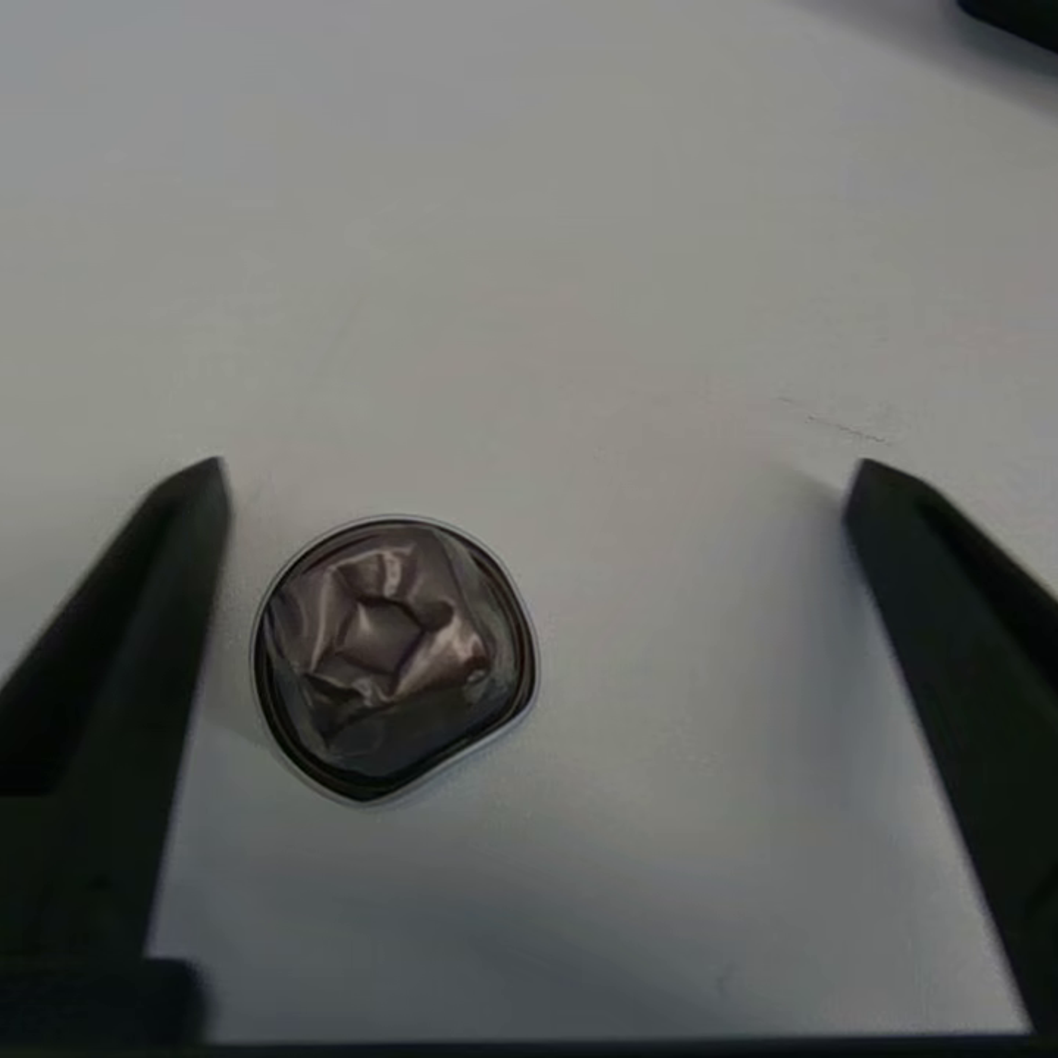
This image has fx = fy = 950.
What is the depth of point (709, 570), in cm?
12.7
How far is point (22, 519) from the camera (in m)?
0.12
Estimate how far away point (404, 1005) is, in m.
0.11
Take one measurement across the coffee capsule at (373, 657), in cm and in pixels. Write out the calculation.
Real size ≈ 3.6 cm
Endpoints: (268, 724), (505, 574)
Size in the image = √((505 − 268)² + (724 − 574)²) = 280 px
